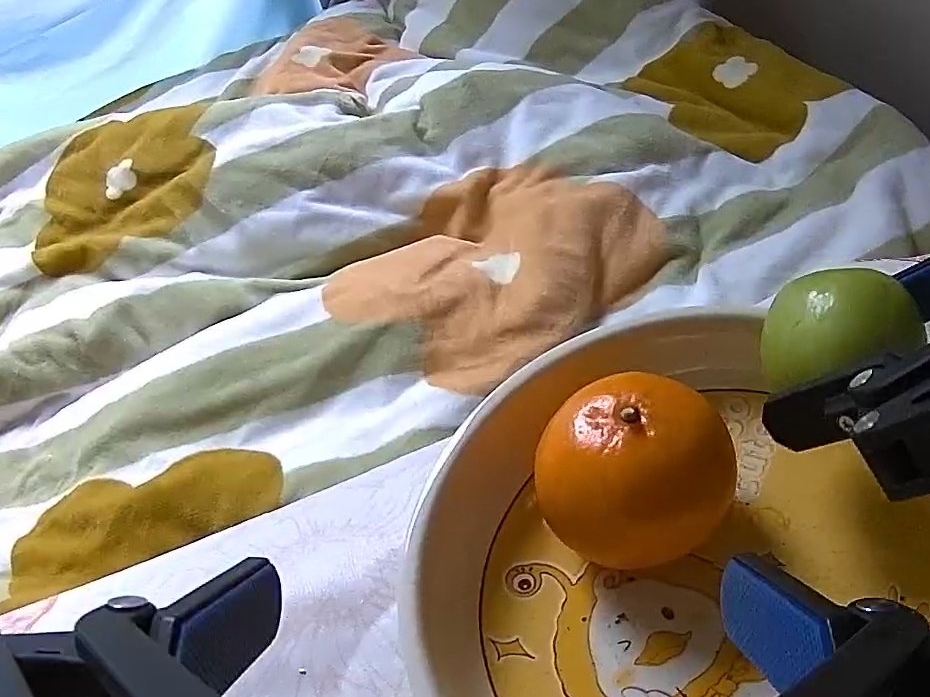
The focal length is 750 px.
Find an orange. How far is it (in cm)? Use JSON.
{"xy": [635, 470], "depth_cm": 20.9}
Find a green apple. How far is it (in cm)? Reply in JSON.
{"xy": [840, 327], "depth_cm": 20.1}
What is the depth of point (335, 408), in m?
0.549
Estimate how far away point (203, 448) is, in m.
0.545
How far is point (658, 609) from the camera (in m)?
0.227
